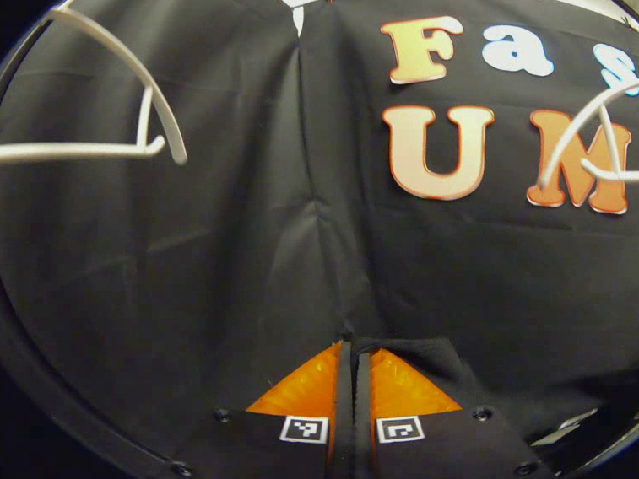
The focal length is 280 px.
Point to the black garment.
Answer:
[490, 394]

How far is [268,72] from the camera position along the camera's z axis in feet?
2.235

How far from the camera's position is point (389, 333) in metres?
0.877

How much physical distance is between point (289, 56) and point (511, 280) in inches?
43.37

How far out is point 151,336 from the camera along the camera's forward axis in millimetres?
461

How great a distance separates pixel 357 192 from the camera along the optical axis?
2.830 feet

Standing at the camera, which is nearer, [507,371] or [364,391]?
[364,391]

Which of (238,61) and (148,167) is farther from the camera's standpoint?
(238,61)

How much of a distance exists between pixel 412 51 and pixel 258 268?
2.925 feet

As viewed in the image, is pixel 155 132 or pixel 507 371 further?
pixel 507 371

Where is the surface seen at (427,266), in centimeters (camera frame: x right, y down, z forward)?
(31.4, 9.3, 74.2)

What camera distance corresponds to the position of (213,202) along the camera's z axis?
0.603 meters

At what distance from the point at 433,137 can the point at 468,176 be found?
0.529 ft

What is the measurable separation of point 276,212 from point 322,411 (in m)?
0.735

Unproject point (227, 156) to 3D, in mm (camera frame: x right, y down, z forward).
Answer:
(-235, -229, 618)

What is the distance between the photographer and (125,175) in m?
0.394

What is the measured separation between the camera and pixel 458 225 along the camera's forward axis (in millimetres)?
661

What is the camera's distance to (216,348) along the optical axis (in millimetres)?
622
